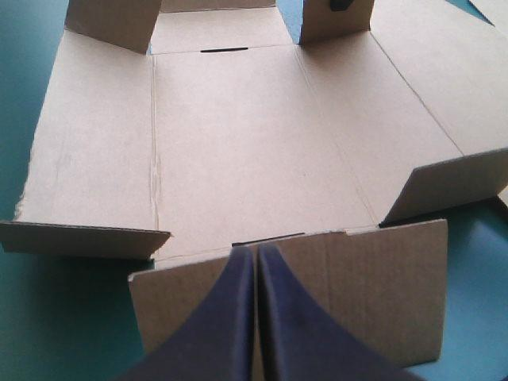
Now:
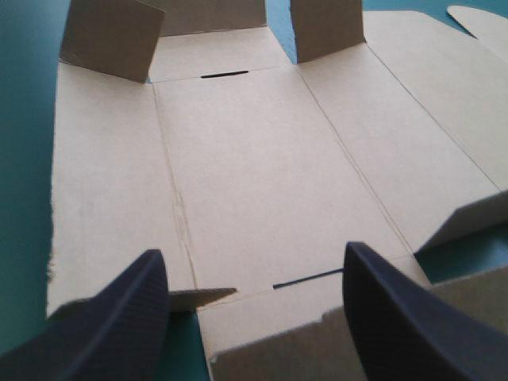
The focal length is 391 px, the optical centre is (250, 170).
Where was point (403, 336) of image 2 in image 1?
on the gripper
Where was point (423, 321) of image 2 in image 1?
on the gripper
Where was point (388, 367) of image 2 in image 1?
on the gripper
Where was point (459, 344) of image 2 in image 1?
on the gripper
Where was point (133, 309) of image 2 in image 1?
on the gripper
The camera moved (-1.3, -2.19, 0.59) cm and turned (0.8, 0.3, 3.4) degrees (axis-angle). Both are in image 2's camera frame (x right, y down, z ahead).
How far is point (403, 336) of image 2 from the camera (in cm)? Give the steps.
Same point in image 1: it moves with the camera, so can't triangulate
Depth by eye: about 7.8 cm
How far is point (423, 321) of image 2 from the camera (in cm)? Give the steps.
Same point in image 1: it moves with the camera, so can't triangulate
Depth by eye: about 7.5 cm
